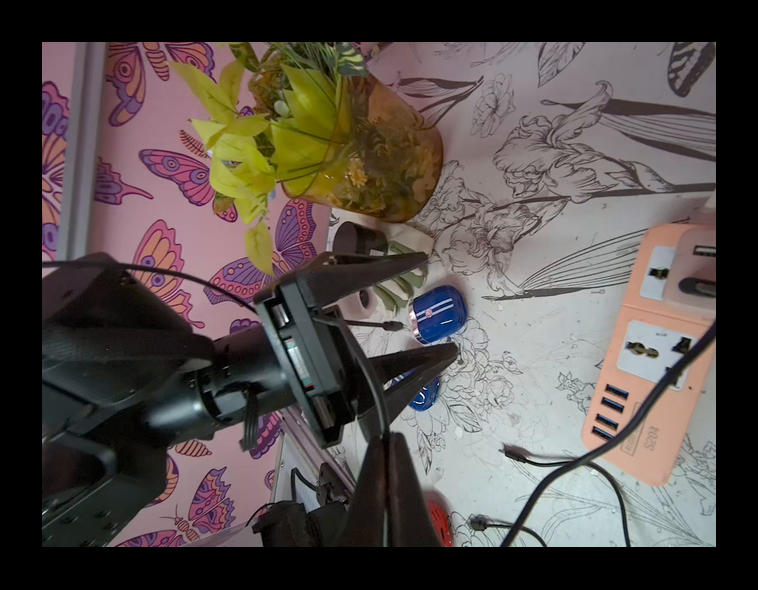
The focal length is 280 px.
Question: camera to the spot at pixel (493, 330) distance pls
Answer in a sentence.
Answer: From where the picture was taken, the spot at pixel (493, 330) is about 0.307m away.

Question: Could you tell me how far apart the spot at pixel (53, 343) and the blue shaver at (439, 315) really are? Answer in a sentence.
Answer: The 3D distance between the spot at pixel (53, 343) and the blue shaver at (439, 315) comes to 0.291m.

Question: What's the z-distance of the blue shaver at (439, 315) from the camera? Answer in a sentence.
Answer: Relative to the camera, the blue shaver at (439, 315) sits at a depth of 0.327m.

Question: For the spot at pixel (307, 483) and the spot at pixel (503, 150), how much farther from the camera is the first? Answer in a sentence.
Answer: The spot at pixel (307, 483) is farther from the camera than the spot at pixel (503, 150) by 0.250m.

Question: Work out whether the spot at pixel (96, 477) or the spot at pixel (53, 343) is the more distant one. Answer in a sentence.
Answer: In this photo, of the spot at pixel (96, 477) and the spot at pixel (53, 343), the more distant one is the spot at pixel (96, 477).

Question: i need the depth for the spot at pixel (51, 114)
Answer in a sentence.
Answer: The estimated depth of the spot at pixel (51, 114) from the camera is 0.428m.

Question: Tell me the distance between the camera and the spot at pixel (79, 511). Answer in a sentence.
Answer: From the viewpoint of this photo, the spot at pixel (79, 511) is 0.158m away.

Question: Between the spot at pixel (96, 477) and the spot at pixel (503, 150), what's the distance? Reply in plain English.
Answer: Straight-line distance, the spot at pixel (96, 477) to the spot at pixel (503, 150): 0.412m.

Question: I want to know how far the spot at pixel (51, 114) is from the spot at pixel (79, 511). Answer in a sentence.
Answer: As the crow flies, the spot at pixel (51, 114) to the spot at pixel (79, 511) is 0.554m.

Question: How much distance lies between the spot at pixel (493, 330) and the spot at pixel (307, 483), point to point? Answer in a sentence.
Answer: The straight-line distance between the spot at pixel (493, 330) and the spot at pixel (307, 483) is 0.477m.

